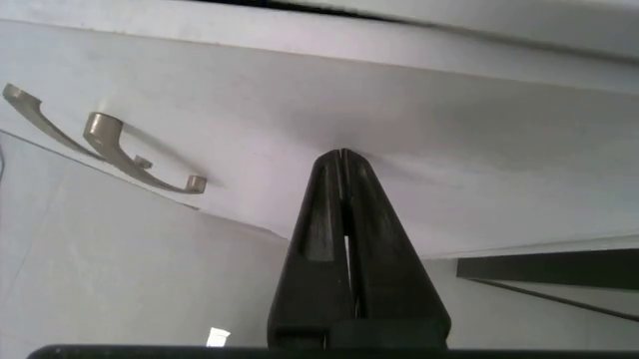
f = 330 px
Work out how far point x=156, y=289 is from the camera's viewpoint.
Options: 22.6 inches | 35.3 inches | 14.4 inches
35.3 inches
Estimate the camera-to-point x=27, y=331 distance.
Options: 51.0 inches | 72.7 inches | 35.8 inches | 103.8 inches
35.8 inches
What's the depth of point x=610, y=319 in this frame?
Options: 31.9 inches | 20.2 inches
31.9 inches
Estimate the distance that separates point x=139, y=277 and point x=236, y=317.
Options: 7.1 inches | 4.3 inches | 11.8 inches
11.8 inches
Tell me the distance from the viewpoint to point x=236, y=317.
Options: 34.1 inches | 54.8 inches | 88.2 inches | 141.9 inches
34.1 inches
